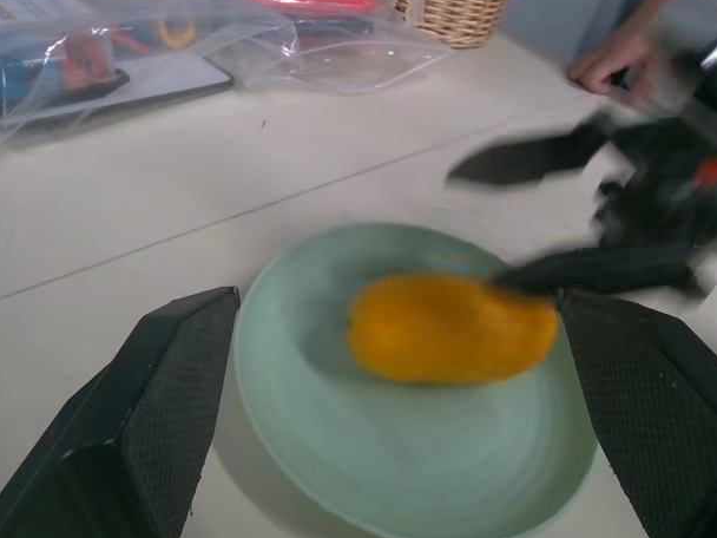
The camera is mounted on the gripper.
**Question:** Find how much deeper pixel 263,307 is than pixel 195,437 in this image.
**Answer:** about 17.3 cm

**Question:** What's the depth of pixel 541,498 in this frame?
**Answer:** about 20.3 cm

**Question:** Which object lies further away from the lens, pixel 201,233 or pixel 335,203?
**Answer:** pixel 335,203

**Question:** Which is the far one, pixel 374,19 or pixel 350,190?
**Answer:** pixel 374,19

